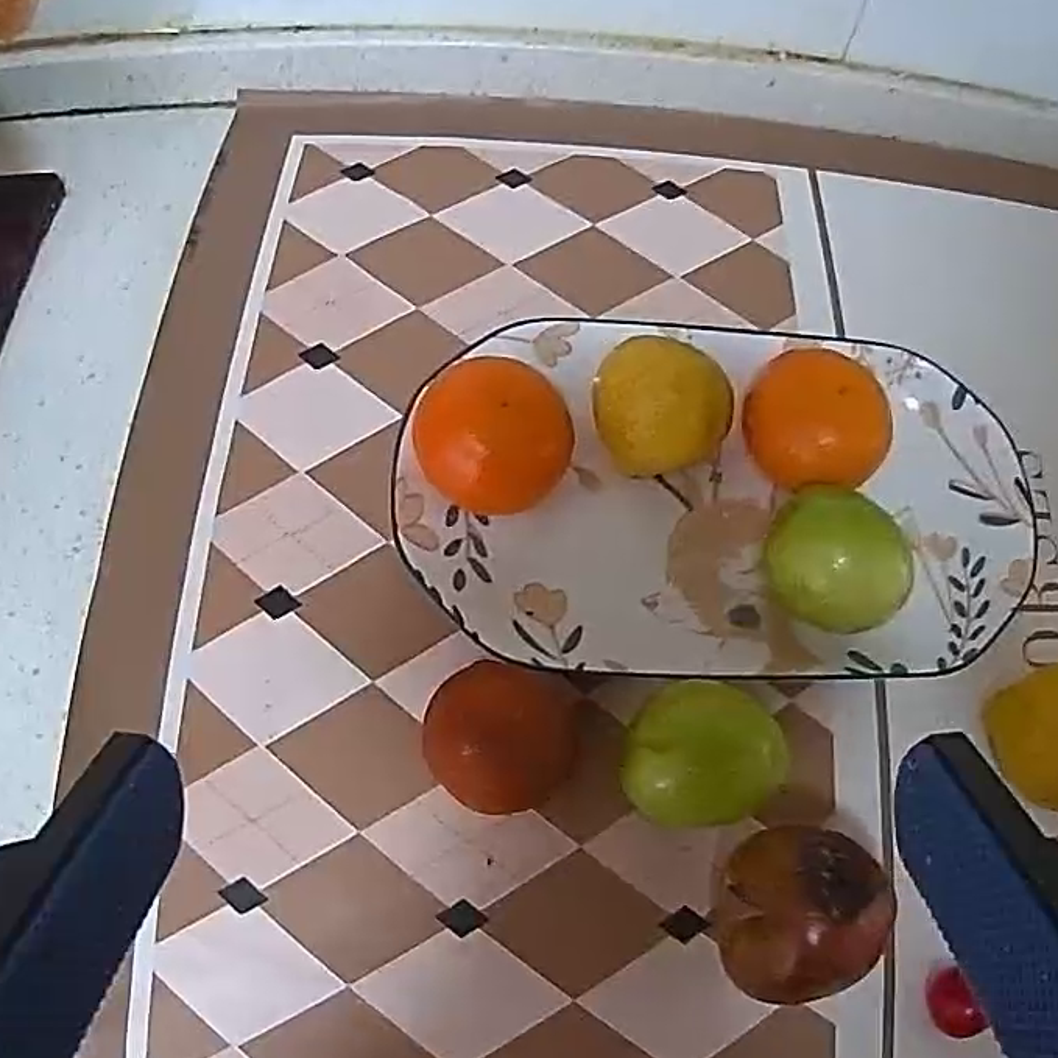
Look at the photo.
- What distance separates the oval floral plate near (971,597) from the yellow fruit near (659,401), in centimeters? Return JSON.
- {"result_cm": 16.4}
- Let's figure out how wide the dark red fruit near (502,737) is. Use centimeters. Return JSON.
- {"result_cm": 5.6}
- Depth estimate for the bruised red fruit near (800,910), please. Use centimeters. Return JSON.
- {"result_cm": 28.1}
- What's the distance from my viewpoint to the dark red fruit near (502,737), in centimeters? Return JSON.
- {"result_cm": 31.4}
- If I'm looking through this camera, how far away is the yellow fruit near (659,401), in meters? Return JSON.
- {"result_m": 0.367}
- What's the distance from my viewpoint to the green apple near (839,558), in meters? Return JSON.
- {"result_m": 0.342}
